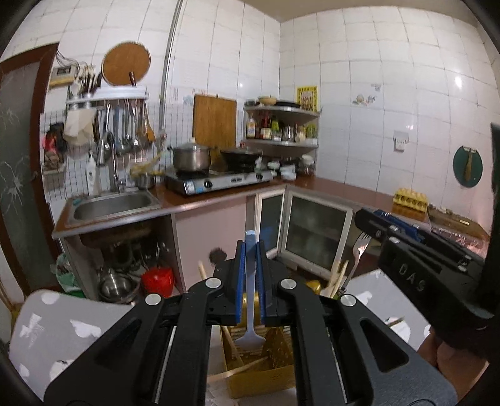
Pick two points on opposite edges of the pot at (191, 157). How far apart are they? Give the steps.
Real size ≈ 17.5 cm
Edges: (189, 142), (189, 171)
Apparent size = 171 − 142 = 29 px
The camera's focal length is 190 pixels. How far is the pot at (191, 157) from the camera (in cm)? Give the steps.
Depth = focal length × real size / apparent size = 190 × 17.5 / 29 = 114.7 cm
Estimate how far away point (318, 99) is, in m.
1.692
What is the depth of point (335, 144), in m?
1.684
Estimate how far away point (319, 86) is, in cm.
163.8
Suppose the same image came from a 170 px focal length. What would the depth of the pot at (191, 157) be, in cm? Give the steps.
Depth = focal length × real size / apparent size = 170 × 17.5 / 29 = 102.6 cm
